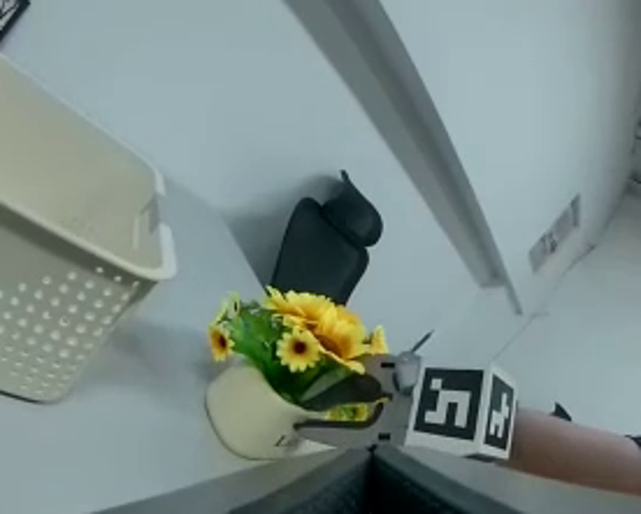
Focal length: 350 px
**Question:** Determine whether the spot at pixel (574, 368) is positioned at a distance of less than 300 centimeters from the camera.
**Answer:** Yep.

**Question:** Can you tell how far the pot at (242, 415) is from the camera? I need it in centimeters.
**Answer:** Roughly 31.5 centimeters.

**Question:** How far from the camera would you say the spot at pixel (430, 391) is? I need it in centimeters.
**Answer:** Roughly 24.2 centimeters.

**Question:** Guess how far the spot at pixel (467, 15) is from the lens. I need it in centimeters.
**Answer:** Roughly 89.0 centimeters.

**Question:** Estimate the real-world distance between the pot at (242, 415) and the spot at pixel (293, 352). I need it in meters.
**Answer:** Roughly 0.080 meters.

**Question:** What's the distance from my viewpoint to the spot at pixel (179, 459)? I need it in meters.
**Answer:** Roughly 0.262 meters.

